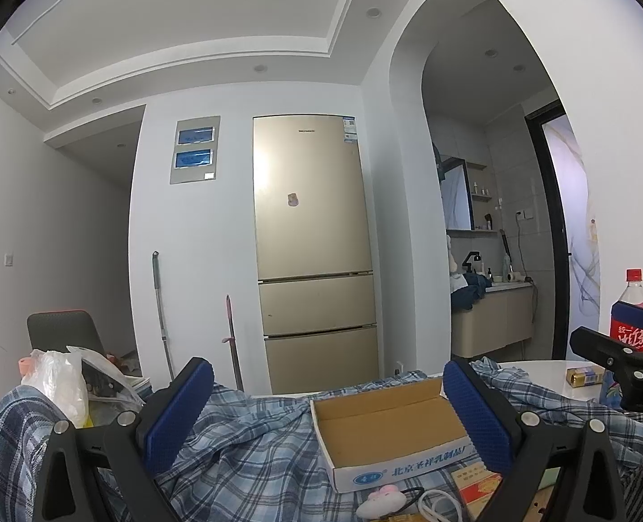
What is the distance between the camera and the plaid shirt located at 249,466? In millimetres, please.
272 mm
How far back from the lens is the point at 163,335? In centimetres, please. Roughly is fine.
151 cm
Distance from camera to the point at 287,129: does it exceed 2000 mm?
no
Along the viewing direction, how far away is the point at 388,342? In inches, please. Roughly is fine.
68 in
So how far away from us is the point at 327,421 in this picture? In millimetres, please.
382 mm
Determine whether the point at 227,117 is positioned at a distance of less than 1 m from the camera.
no
